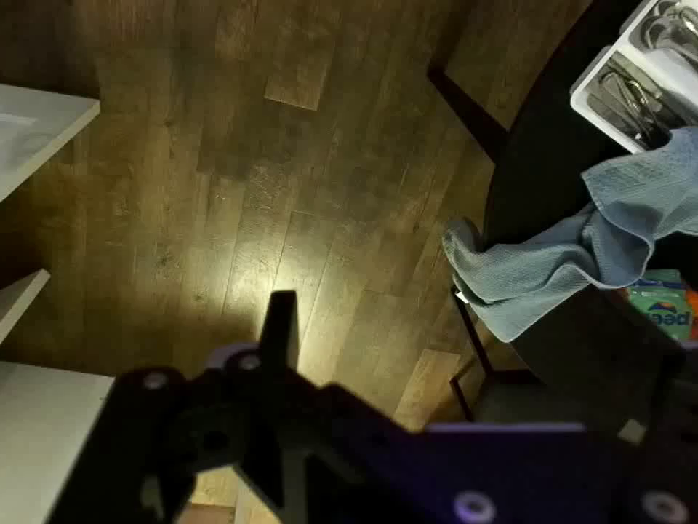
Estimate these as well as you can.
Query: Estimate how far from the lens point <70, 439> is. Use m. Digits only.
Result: 1.569
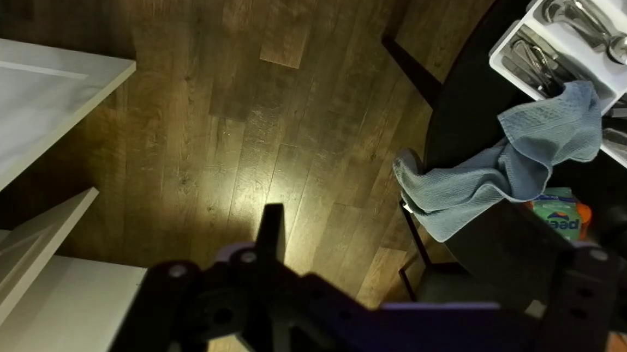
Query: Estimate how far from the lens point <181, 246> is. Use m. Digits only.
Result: 1.781
